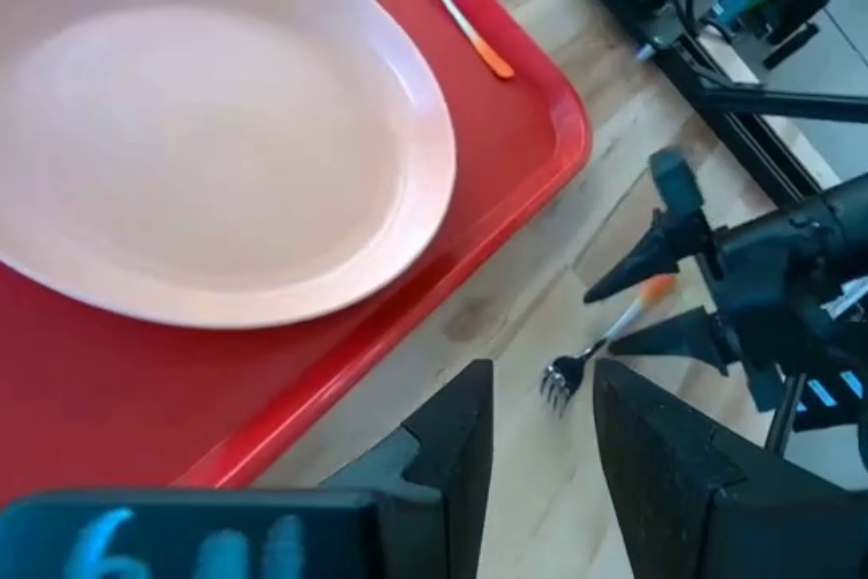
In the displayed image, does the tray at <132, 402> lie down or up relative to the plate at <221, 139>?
down
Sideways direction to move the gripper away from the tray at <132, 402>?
right
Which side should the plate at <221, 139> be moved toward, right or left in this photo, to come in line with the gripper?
right
